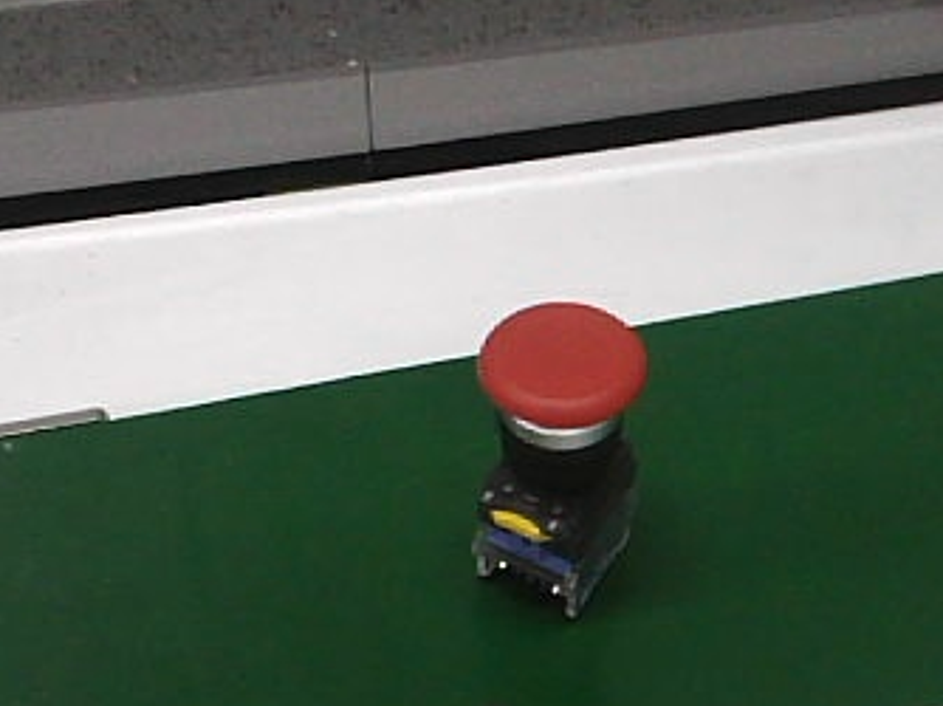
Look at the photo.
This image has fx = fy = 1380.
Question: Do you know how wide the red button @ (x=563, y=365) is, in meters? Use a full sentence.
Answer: A grasp on the red button @ (x=563, y=365) requires a jaw opening of about 0.036 meters.

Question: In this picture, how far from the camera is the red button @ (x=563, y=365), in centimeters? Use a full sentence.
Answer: The distance between the lens and the red button @ (x=563, y=365) is 30.1 centimeters.

